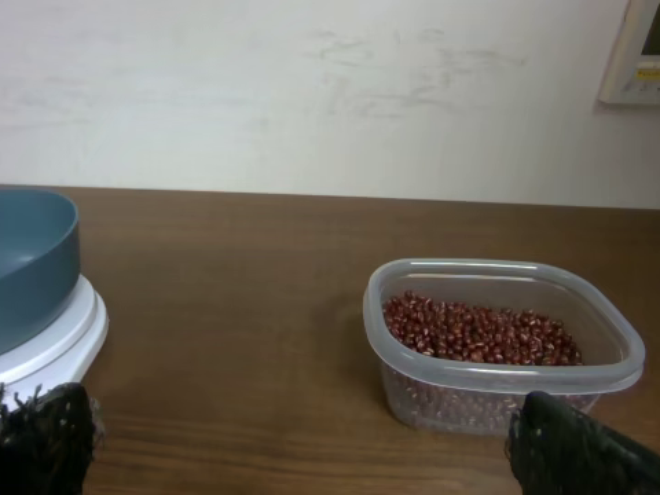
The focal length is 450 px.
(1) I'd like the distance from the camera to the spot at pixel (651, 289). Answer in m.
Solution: 0.459 m from the camera.
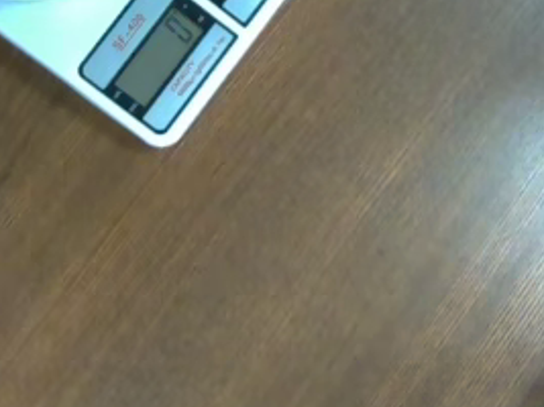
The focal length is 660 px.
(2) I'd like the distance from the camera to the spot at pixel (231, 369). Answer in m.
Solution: 0.350 m from the camera.
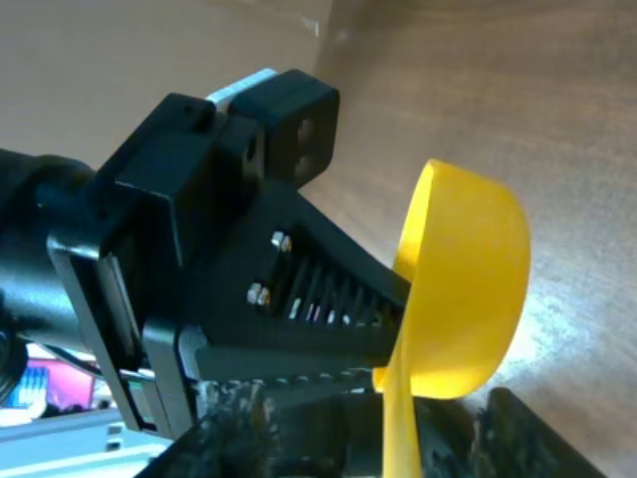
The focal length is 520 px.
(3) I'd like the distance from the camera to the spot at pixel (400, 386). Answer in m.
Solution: 0.119 m from the camera.
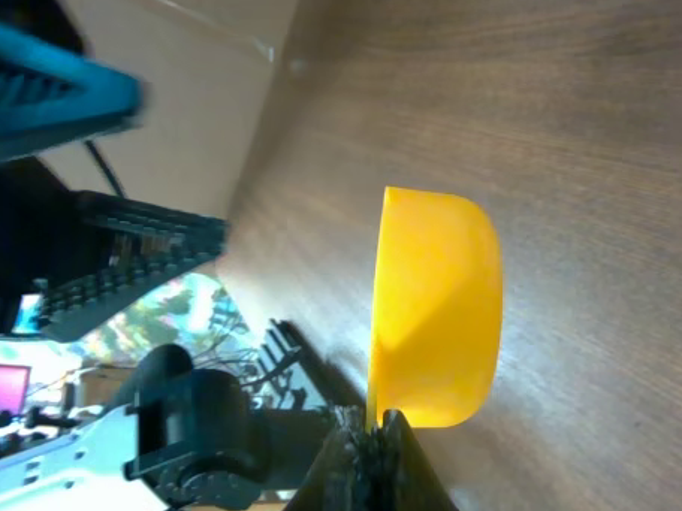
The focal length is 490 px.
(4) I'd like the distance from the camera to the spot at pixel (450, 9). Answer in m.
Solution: 0.435 m from the camera.
